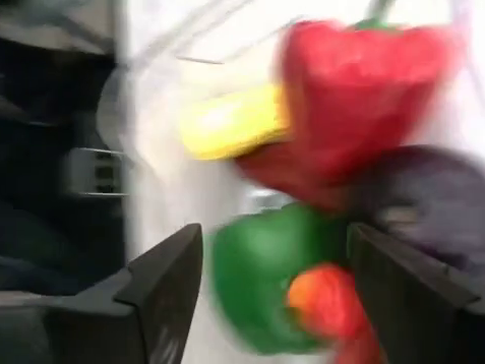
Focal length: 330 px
### Not the length, the width: how wide is the red pepper at (364, 75)? Round it.
about 0.06 m

### how far is it the green pepper at (276, 242) to the red pepper at (364, 75)
Round it.
about 0.08 m

### Which has the larger depth value, the green pepper at (276, 242) or the red pepper at (364, 75)?
the green pepper

